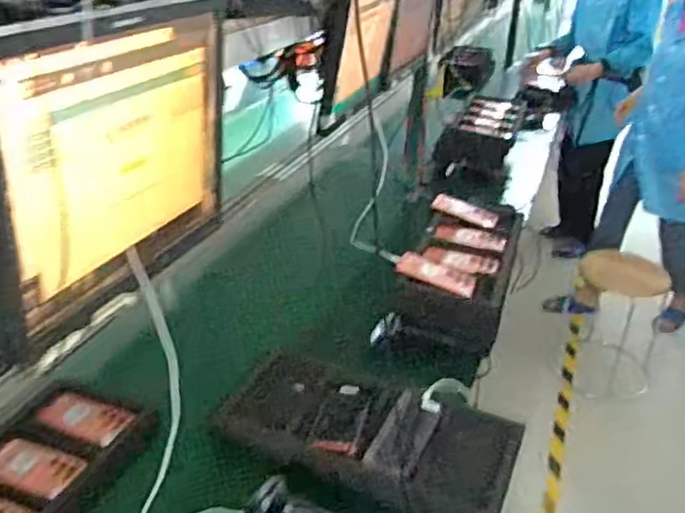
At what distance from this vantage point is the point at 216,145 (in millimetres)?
869

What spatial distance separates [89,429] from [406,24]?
1.226m

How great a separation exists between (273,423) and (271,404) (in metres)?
0.037

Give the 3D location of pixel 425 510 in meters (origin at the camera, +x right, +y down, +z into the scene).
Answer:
(0.130, 0.394, 1.035)

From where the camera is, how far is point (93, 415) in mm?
1169

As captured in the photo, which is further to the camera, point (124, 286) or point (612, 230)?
point (612, 230)

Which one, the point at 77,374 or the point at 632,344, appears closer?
the point at 77,374

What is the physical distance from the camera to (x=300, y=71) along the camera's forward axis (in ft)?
4.161

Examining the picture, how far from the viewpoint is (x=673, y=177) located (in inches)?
91.43

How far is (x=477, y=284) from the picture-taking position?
4.729 ft

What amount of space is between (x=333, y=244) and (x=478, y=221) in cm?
42.4

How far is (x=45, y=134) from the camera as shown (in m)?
0.595

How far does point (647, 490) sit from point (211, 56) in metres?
1.848

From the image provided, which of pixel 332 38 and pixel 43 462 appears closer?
pixel 43 462

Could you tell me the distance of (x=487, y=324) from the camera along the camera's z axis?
140.9cm

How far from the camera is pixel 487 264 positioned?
1.502m

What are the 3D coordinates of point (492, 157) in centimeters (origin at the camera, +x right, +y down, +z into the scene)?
(47.5, -31.2, 210.6)

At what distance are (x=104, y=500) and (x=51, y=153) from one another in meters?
0.579

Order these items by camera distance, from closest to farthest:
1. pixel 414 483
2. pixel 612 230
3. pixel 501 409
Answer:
pixel 414 483 < pixel 501 409 < pixel 612 230

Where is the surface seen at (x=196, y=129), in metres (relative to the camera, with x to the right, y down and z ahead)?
(-0.182, -0.158, 0.831)

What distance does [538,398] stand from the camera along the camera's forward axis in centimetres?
219.2

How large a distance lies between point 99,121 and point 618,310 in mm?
2199

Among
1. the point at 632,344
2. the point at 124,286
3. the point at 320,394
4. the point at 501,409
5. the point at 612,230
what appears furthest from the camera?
the point at 612,230
